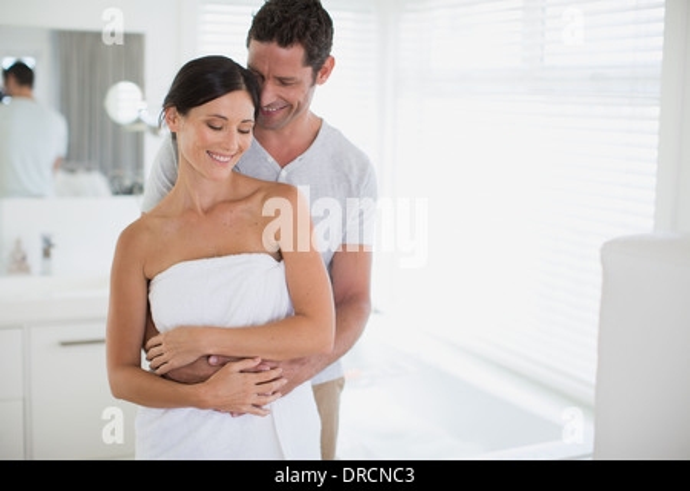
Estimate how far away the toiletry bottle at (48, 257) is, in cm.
238.3
